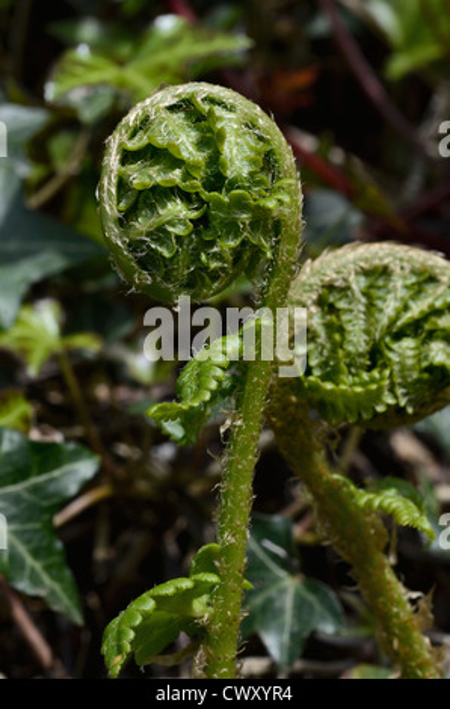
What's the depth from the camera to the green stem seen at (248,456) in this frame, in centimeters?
27.8 cm
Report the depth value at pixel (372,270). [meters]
0.306 m
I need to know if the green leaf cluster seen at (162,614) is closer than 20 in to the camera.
yes
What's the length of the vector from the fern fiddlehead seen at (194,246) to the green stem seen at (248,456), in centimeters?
4.6 cm
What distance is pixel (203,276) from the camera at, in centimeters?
27.6 cm
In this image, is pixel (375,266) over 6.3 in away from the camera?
yes
